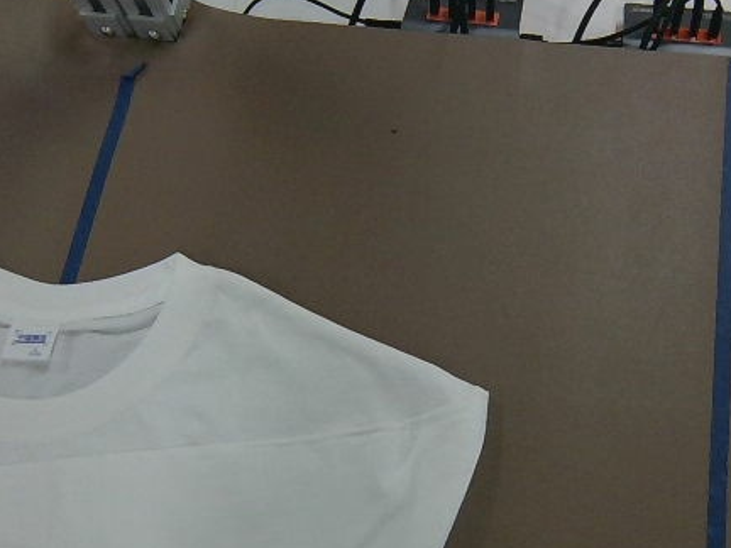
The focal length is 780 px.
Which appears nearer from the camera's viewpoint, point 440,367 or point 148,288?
point 440,367

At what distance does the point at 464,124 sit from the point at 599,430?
0.215 meters

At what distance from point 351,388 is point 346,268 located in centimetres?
7.7

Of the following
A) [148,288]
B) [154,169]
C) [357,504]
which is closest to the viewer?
[357,504]

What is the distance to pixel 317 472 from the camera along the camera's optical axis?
438 millimetres

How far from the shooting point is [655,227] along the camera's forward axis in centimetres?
47.0

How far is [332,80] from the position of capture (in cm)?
53.8

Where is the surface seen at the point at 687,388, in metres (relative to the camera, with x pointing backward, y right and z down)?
(-0.430, 0.184, 0.065)

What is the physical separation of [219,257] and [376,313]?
4.19 inches

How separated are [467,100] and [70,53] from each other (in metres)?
0.278

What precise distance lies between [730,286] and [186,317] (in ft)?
1.071

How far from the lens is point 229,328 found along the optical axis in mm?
478

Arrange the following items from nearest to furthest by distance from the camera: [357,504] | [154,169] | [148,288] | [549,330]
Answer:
[357,504] < [549,330] < [148,288] < [154,169]

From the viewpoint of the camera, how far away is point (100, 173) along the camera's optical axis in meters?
0.532

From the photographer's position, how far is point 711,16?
1.962 ft

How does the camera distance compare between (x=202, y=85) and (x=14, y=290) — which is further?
(x=202, y=85)

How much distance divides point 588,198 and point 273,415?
0.765ft

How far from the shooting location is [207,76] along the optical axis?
551mm

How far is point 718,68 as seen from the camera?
50.6cm

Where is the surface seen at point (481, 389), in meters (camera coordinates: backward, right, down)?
(-0.441, 0.066, 0.066)

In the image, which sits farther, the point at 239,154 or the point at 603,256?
the point at 239,154

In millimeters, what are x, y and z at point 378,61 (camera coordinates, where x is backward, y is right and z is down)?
(-539, 9, -143)

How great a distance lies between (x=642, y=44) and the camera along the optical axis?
0.592 meters
